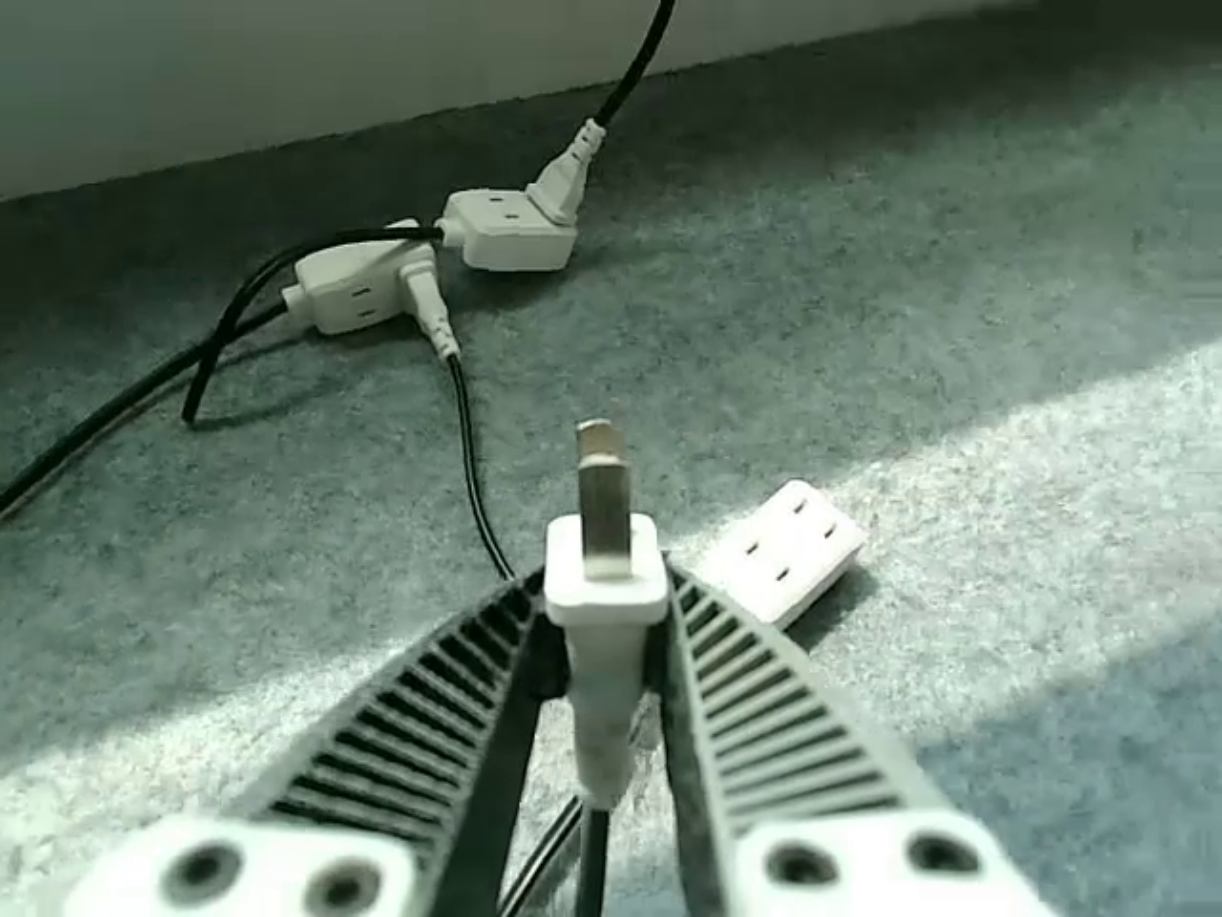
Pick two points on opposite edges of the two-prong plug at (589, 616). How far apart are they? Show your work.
Real size ≈ 1.5 cm
Edges: (548, 616), (663, 616)
Size in the image = 663 − 548 = 115 px
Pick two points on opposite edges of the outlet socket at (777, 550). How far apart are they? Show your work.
Real size ≈ 3.1 cm
Edges: (745, 518), (819, 593)
Size in the image = √((819 − 745)² + (593 − 518)²) = 105 px
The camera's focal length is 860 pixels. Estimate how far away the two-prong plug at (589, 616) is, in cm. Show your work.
Distance = focal length × real size / size in the image = 860 × 1.5 / 115 = 11.2 cm
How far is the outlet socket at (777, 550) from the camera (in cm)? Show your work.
Distance = focal length × real size / size in the image = 860 × 3.1 / 105 = 25.4 cm
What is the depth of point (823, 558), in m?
0.260
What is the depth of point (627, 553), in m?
0.113
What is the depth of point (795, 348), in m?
0.339
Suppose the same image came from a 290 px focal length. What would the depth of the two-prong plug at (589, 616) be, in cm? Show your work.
Distance = focal length × real size / size in the image = 290 × 1.5 / 115 = 3.8 cm
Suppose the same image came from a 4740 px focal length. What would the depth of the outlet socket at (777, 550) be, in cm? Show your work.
Distance = focal length × real size / size in the image = 4740 × 3.1 / 105 = 139.9 cm
